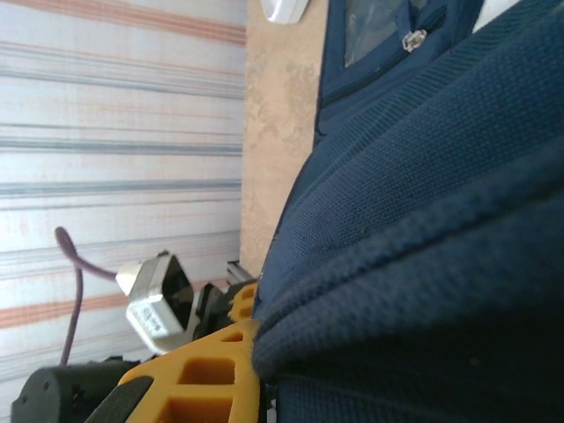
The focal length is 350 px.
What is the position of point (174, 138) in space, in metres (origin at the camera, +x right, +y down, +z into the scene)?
(-0.203, -0.135, 0.665)

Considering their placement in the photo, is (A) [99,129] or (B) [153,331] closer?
(B) [153,331]

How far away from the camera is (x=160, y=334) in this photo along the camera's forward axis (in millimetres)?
233

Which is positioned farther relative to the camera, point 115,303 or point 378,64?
point 115,303

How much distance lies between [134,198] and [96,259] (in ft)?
0.440

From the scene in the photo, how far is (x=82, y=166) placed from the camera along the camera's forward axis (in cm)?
60.2

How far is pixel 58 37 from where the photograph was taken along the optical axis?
542 mm

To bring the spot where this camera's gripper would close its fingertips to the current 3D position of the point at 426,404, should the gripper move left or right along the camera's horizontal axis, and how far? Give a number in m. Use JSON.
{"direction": "right", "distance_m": 0.020}

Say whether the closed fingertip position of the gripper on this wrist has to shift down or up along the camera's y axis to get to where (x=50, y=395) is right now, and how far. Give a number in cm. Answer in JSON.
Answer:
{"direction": "down", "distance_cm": 8.9}

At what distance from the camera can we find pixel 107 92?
59.3cm

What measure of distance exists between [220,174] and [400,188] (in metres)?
0.678

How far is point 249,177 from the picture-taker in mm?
652

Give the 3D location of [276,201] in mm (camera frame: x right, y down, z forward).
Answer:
(-6, -13, 567)

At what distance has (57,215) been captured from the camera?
601mm

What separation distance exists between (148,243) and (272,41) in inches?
17.34

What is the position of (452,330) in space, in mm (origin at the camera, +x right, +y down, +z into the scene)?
(25, 17, 50)

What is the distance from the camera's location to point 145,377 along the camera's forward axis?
62 mm

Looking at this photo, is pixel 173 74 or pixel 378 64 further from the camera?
pixel 173 74

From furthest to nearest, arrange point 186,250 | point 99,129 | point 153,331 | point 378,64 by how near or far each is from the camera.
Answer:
1. point 186,250
2. point 99,129
3. point 378,64
4. point 153,331

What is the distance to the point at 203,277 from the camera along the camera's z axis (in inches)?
30.05

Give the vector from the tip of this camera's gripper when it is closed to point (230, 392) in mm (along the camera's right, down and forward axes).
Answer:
(-9, -2, -35)

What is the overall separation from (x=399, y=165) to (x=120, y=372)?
273 millimetres

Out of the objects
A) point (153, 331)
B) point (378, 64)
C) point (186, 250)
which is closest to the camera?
point (153, 331)

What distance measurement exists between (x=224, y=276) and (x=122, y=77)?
450 millimetres

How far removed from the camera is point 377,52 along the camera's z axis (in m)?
0.273

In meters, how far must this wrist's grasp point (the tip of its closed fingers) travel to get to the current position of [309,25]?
0.455

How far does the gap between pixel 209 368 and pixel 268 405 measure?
1.9 centimetres
